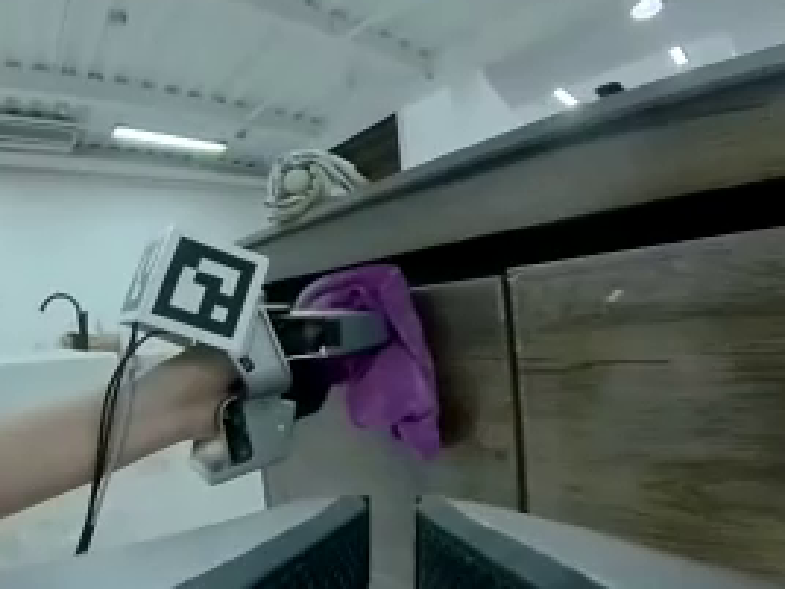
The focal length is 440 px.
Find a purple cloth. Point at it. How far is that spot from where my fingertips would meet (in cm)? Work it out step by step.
Where the fingertips would meet: at (364, 489), depth ≈ 10.7 cm
Purple cloth: at (391, 385), depth ≈ 34.6 cm
Forward = object depth − fingertip depth = 34.6 − 10.7 = 23.9 cm
Right of the fingertips ≈ 0.6 cm
Down from the fingertips ≈ 3.0 cm
Straight-line distance = √(forward² + right² + down²) = √(23.9² + 0.6² + 3.0²) = 24.1 cm
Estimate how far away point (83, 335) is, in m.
1.94
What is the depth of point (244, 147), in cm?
495.5
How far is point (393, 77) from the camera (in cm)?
405.7
